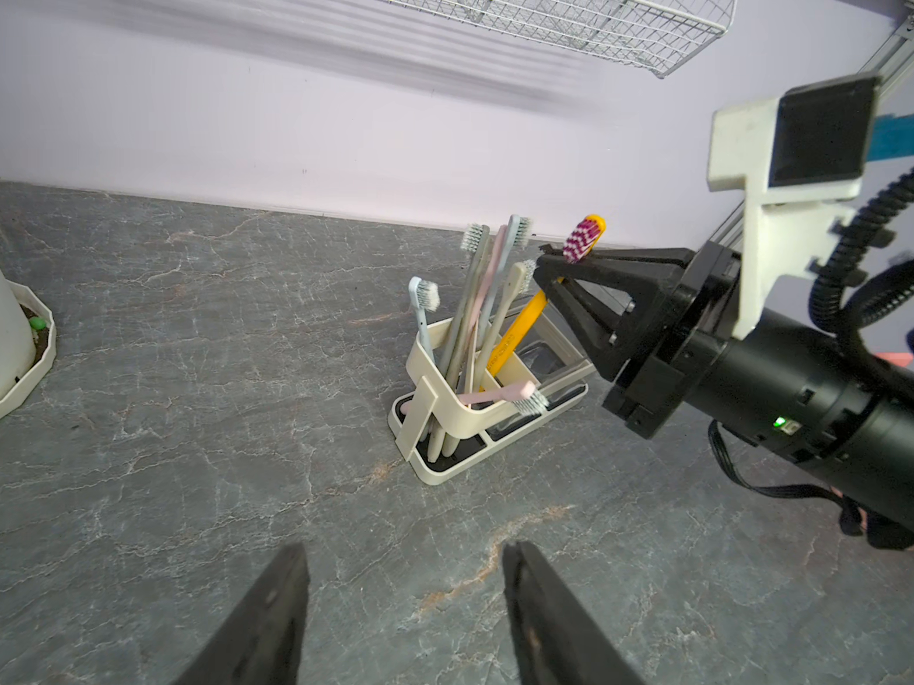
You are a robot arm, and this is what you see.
Query: How far must I translate sideways so my jaws align with the toothbrush seen at [423, 290] (centimetres)? Use a full sentence.
Result: Taken left-right from the claw, the toothbrush seen at [423, 290] is located 1.5 centimetres to the right.
Query: What is the projected distance from the fingertips to the toothbrush seen at [423, 290] along the approach direction (centimetres)? Use a full sentence.
Result: Measured along the approach axis, the fingertips are short of the toothbrush seen at [423, 290] by 16.8 centimetres.
